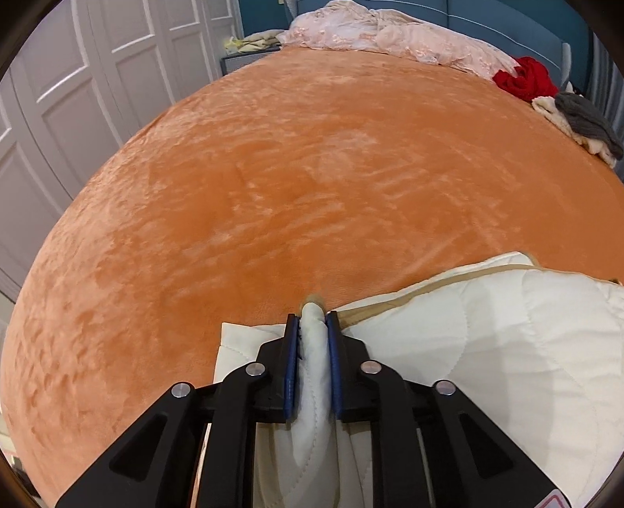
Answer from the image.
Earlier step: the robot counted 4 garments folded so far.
Give me the range from the camera to the orange bed seen at column 311, row 174.
Its depth is about 20.7 cm.
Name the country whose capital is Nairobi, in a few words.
Kenya, in East Africa
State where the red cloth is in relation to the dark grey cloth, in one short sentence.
The red cloth is next to the dark grey cloth.
How far is the cream quilted cover seen at column 489, row 352 from me, looking through this camera?
That's 10.4 cm.
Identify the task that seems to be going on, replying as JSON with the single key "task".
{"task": "handling a white quilted cloth on a bed"}
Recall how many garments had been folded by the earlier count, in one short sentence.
The earlier count was 4 garments folded.
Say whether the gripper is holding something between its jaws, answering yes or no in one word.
Yes
